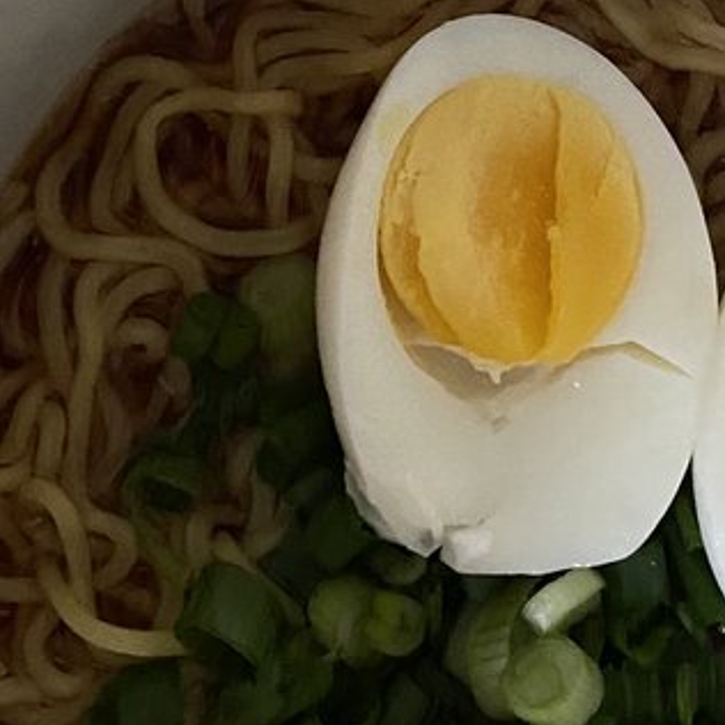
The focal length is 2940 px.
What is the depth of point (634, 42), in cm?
32.2
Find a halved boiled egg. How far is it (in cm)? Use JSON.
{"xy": [515, 303], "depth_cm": 30.6}
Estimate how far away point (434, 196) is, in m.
0.305
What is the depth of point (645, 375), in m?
0.306
